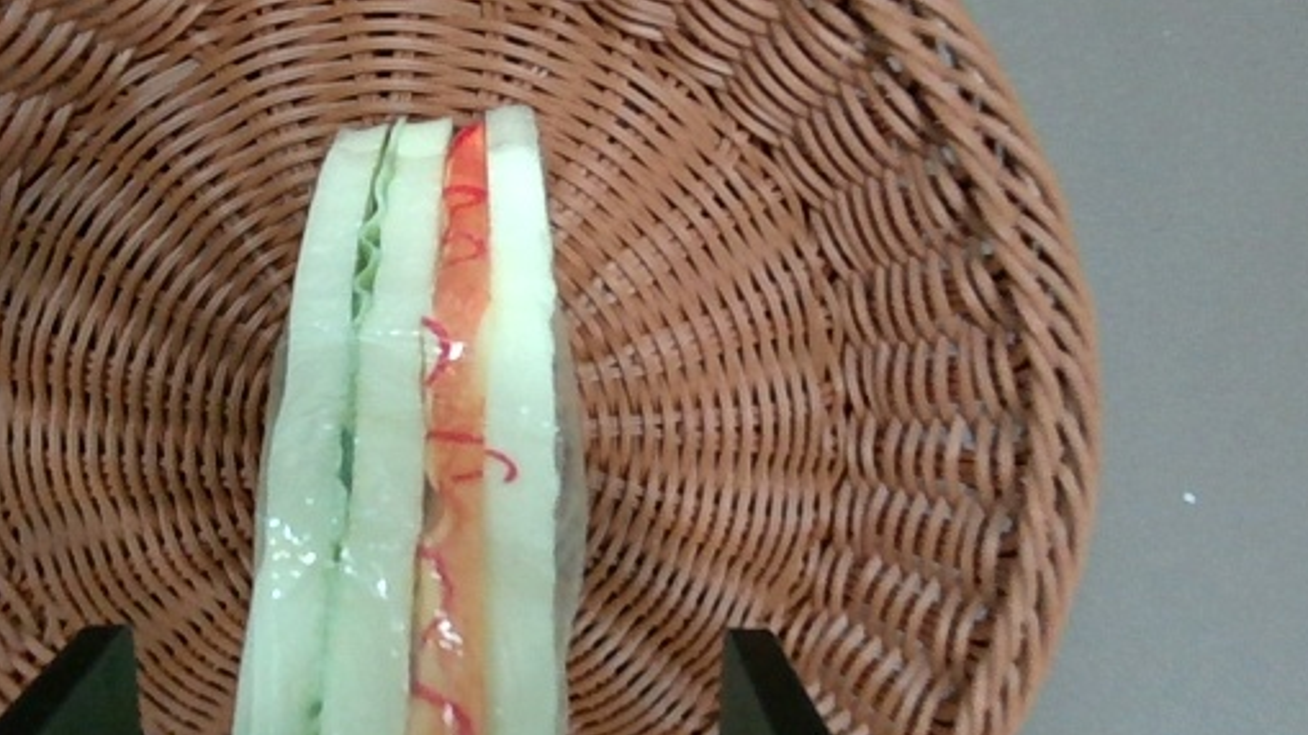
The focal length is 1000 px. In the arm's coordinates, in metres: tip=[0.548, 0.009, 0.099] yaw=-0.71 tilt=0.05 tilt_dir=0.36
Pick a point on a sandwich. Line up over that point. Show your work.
Sandwich: pixel (415, 517)
Going straight down, the gripper lands at: (436, 643)
Error right in the image ≈ -0.003 m
Error up in the image ≈ 0.020 m
Image right, in the arm's axes = (cos(yaw), sin(yaw)) = (cos(-0.71), sin(-0.71)) = (0.758, -0.652)
Image up, in the arm's axes = (-sin(yaw), cos(yaw)) = (0.652, 0.758)
Move = error right × image right + error up × image up = -0.003 × (0.758, -0.652) + 0.020 × (0.652, 0.758) = (0.011, 0.017) m
Goal = tip + move = (0.548, 0.009) + (0.011, 0.017) = (0.559, 0.026) m
Distance to move = √(0.011² + 0.017²) = 0.02025 m
Lined up before the move (within 0.02 m)? 0.02025 ≥ 0.02, so no
